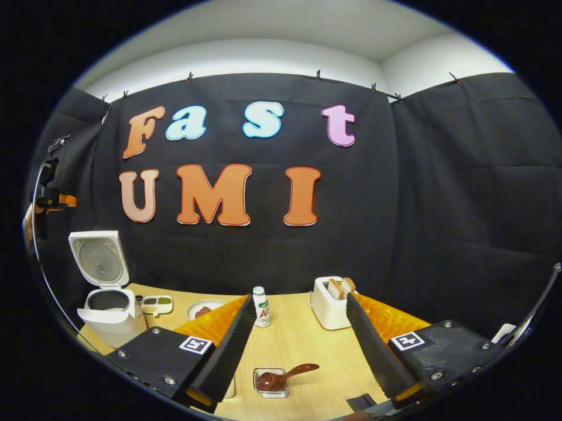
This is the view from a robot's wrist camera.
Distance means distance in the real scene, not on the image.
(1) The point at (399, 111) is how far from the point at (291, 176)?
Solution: 34.3 inches
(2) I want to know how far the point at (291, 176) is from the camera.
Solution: Roughly 33.5 inches from the viewpoint.
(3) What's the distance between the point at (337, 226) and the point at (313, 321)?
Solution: About 20.8 inches.
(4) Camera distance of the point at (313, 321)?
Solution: The point at (313, 321) sits about 22.8 inches away.
